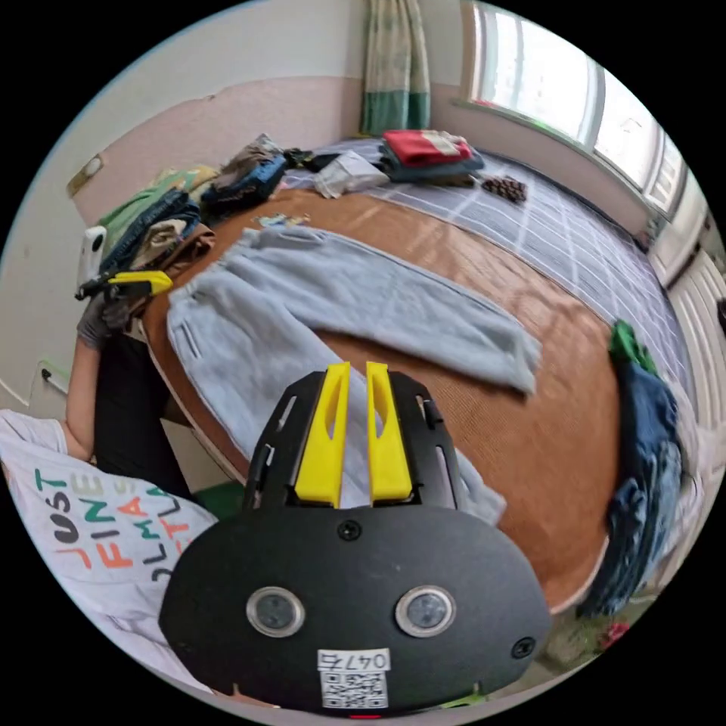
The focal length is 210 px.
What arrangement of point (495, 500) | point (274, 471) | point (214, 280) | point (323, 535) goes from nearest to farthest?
point (323, 535), point (274, 471), point (495, 500), point (214, 280)

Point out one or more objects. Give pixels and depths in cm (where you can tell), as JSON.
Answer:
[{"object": "gray sweatpants", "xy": [333, 302], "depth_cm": 31.9}, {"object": "brown woven mat", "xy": [560, 423]}]

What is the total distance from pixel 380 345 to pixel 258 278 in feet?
0.814

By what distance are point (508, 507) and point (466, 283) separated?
37.4cm

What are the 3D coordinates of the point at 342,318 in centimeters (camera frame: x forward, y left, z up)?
(30.6, 3.1, 7.6)

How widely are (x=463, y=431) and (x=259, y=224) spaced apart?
662 mm

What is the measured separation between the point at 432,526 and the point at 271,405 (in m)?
0.244

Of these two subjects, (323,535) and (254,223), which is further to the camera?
(254,223)

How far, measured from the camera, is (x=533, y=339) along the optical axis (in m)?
0.309

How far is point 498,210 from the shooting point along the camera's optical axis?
494 millimetres

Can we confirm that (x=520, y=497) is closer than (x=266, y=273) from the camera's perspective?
Yes

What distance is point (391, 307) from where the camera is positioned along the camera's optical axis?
318mm

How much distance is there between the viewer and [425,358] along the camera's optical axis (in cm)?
28.8

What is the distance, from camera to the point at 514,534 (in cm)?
19.4

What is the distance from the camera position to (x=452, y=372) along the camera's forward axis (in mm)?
284

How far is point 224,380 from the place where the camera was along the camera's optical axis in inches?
10.33

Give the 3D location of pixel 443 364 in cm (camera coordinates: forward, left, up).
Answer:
(28.5, -11.0, 0.8)

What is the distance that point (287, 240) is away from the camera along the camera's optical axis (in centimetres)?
37.1
